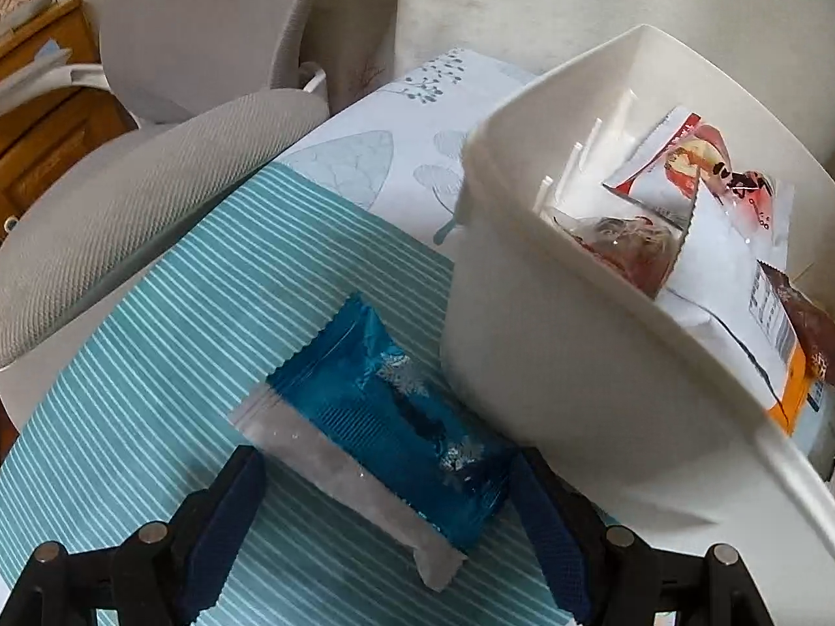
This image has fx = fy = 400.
Query: What's the minimum gripper opening that fits around the blue foil packet (inches)?
Result: The real-world width of the blue foil packet is close to 1.2 inches.
Query: Give me a length estimate for the blue foil packet. Report lengths in inches.
Result: Lengthwise, the blue foil packet comes in at around 3.0 inches.
Query: Does the white plastic bin or the blue foil packet sit farther from the camera?
Result: Ranking the white plastic bin and the blue foil packet by depth, the farther comes out as the blue foil packet.
